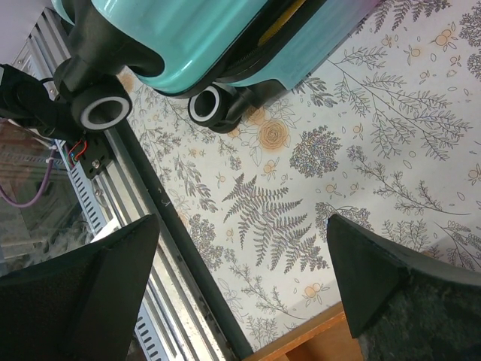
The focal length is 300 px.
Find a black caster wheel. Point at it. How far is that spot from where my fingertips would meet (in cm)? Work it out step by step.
Where the fingertips would meet: at (241, 220), depth ~ 14.9 cm
Black caster wheel: at (207, 108), depth ~ 36.4 cm
Ahead = object depth - fingertip depth = 36.4 - 14.9 = 21.5 cm
Right of the fingertips ~ -4.3 cm
Down from the fingertips ~ -11.2 cm
Straight-line distance = sqrt(ahead**2 + right**2 + down**2) = sqrt(21.5**2 + (-4.3)**2 + (-11.2)**2) = 24.6 cm
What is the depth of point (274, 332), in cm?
35.8
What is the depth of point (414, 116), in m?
0.304
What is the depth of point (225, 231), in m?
0.396
